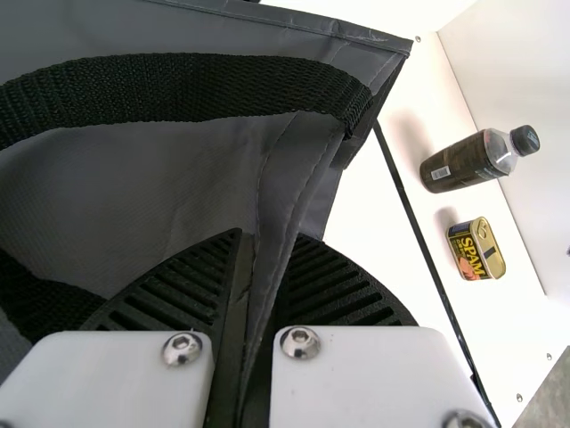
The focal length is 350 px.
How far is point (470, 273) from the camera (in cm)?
56.8
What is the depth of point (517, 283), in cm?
66.5
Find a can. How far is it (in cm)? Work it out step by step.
Pixel: (479, 260)
Endpoints: (464, 222), (486, 278)
Span in the image = sqrt((486 - 464)^2 + (278 - 222)^2) = 60 px
True span ≈ 9.6 cm
Distance from the camera = focal length * true span / span in the image = 350 * 9.6 / 60 = 56.0 cm
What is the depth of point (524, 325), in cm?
64.4
